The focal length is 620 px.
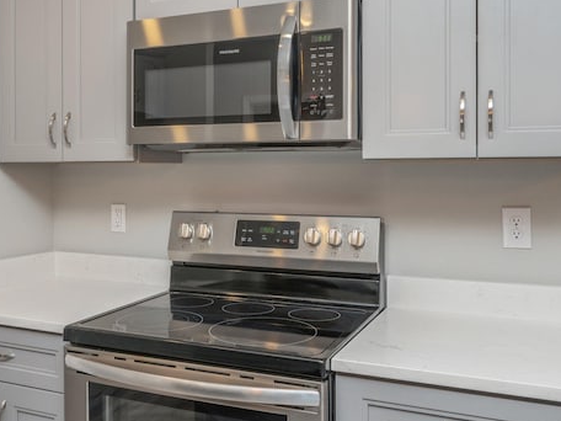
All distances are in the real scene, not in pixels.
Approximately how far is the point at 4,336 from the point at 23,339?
3.2 inches

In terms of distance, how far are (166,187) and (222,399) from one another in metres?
1.05

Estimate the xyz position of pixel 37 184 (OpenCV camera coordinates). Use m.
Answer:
(-0.99, -0.11, 2.46)

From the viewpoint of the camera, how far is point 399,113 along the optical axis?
169 centimetres

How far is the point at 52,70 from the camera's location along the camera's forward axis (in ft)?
6.95

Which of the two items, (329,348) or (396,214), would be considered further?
(396,214)

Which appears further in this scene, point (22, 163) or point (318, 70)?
point (22, 163)

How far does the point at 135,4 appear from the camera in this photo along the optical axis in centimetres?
199

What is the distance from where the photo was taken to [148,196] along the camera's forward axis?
238 cm

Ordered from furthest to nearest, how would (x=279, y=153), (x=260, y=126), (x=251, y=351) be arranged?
(x=279, y=153) → (x=260, y=126) → (x=251, y=351)

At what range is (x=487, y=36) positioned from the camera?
5.29ft

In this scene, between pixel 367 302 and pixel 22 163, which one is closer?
pixel 367 302

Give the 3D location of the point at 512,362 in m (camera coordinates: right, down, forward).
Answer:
(0.52, 0.34, 1.44)

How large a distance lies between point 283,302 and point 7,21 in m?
1.41

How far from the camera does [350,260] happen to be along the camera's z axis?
1.96m

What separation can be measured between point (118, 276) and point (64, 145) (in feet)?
1.89

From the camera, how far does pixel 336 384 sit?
1.46 m

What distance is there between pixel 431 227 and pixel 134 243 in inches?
44.7

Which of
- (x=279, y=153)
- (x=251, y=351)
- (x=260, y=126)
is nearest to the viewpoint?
(x=251, y=351)

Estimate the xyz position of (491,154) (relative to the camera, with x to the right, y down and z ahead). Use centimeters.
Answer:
(54, -14, 162)

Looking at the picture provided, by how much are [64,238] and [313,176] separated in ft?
3.69

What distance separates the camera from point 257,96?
1.81 meters

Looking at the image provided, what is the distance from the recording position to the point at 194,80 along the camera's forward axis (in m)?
1.89
